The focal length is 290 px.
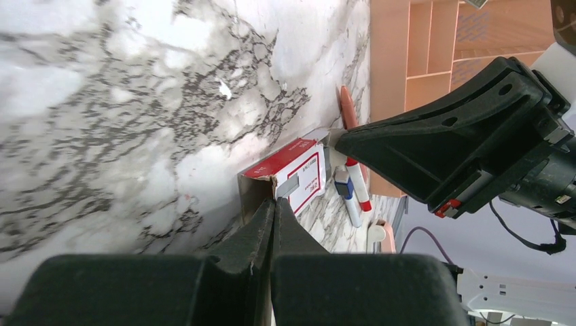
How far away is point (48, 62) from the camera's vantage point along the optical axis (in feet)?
0.238

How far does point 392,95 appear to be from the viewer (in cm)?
35.9

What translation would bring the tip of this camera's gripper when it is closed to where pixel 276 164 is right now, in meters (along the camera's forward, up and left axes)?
(0.008, 0.020, 0.000)

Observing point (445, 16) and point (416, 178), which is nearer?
point (416, 178)

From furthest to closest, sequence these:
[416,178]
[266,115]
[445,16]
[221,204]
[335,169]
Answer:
[445,16]
[335,169]
[416,178]
[266,115]
[221,204]

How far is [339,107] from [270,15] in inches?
5.12

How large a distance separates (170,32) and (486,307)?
1.867 ft

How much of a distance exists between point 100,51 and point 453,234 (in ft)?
3.068

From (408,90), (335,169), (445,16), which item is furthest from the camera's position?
(408,90)

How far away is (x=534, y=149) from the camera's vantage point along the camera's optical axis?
0.531 ft

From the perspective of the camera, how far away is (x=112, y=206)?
3.57 inches

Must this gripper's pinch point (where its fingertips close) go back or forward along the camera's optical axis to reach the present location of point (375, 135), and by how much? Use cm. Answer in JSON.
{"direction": "forward", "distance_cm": 6.3}

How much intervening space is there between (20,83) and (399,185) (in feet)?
0.709

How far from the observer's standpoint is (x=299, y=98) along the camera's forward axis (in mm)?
197

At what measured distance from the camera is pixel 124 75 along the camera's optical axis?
90 mm

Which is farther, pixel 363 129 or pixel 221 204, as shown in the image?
pixel 363 129

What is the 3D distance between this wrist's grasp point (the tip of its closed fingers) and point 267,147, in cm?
3.5

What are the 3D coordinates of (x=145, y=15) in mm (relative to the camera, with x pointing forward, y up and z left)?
(93, 49, 47)

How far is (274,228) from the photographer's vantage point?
0.342ft

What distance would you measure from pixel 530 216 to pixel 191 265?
91.5 cm

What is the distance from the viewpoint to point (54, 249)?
77 millimetres

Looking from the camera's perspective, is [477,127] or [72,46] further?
[477,127]

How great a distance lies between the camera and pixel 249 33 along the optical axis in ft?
0.467

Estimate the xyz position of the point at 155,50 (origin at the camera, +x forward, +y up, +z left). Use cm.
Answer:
(9.8, 3.9, 4.5)

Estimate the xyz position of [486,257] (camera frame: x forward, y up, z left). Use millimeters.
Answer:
(803, -250, -541)

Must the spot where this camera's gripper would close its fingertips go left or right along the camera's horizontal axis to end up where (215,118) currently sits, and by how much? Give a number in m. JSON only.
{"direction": "left", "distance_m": 0.025}
